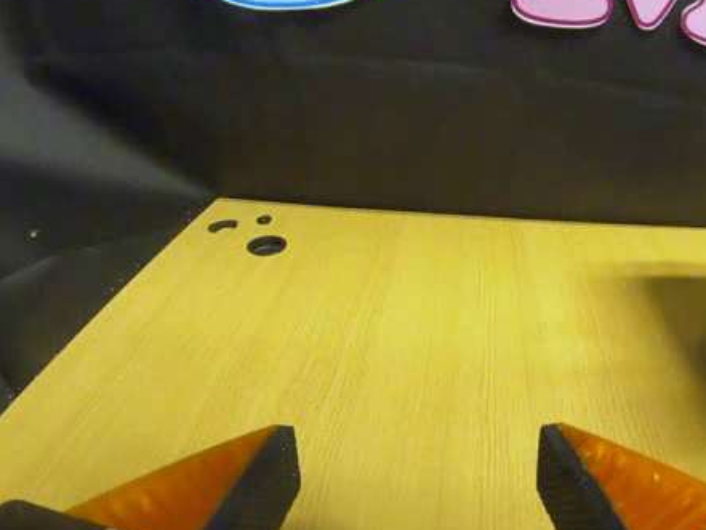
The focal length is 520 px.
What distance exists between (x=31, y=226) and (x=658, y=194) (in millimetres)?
951

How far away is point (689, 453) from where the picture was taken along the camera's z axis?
1.135 ft

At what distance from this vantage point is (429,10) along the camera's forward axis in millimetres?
502

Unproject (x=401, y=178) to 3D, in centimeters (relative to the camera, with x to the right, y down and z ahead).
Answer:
(6.5, -13.4, 68.7)

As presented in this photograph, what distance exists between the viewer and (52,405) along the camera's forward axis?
42.0 cm

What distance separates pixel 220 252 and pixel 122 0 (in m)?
0.406

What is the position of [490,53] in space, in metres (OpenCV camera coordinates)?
(0.156, -0.276, 0.528)

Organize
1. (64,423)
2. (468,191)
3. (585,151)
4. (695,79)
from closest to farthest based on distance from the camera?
(64,423), (695,79), (585,151), (468,191)

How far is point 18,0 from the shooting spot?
52.3 centimetres

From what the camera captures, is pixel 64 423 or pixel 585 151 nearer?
pixel 64 423

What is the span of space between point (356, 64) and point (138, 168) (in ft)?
1.292

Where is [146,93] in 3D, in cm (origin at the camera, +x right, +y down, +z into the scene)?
(-29.4, -25.9, 63.7)

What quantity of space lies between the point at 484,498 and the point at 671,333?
12.58 inches

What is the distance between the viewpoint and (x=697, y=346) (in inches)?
18.44

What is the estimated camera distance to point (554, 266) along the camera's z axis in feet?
2.068

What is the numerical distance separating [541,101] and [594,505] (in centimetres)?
57.1

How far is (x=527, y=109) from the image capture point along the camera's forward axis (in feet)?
1.878

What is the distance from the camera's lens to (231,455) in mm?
138

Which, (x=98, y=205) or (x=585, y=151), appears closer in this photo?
(x=585, y=151)

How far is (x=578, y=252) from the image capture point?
26.01 inches

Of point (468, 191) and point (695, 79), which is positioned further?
point (468, 191)

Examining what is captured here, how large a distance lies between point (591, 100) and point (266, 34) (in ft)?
1.342

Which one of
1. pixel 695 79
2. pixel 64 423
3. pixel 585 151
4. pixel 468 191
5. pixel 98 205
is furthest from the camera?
pixel 98 205
